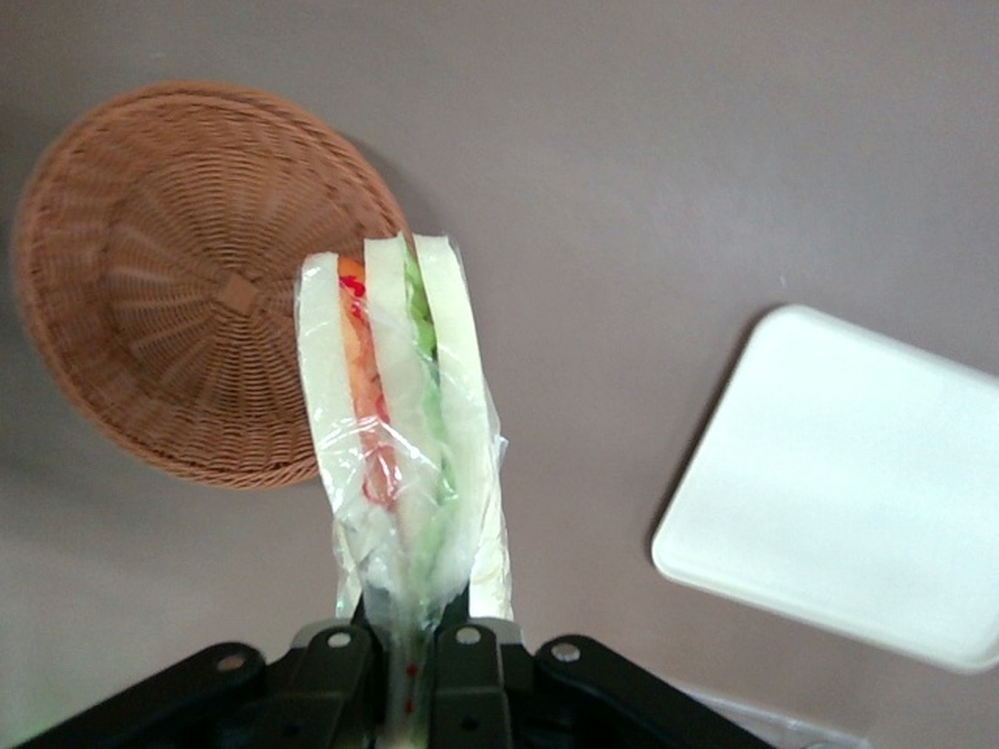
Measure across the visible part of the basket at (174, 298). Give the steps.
True span ≈ 28.4 cm
Edge pixels: (127, 449), (258, 92)
Span in the image = √((258 − 127)² + (449 − 92)²) = 380 px
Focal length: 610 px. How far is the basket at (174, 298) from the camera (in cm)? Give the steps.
Distance from the camera = focal length × true span ÷ span in the image = 610 × 28.4 ÷ 380 = 45.6 cm
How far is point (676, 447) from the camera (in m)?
0.53
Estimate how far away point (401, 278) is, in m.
0.14
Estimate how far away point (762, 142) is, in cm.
45.9
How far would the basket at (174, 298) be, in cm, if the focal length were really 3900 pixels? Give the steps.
Distance from the camera = focal length × true span ÷ span in the image = 3900 × 28.4 ÷ 380 = 291.5 cm
